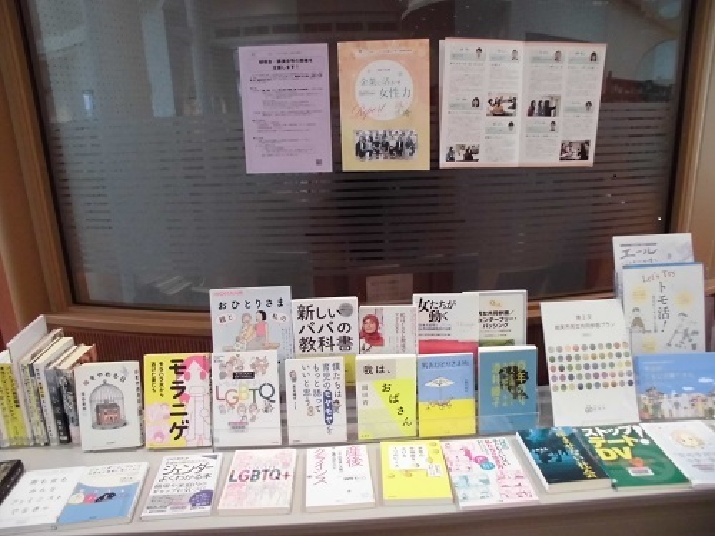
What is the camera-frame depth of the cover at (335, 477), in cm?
109.8
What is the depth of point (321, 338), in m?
1.242
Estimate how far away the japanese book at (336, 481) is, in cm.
109.8
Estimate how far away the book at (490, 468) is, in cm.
113.5
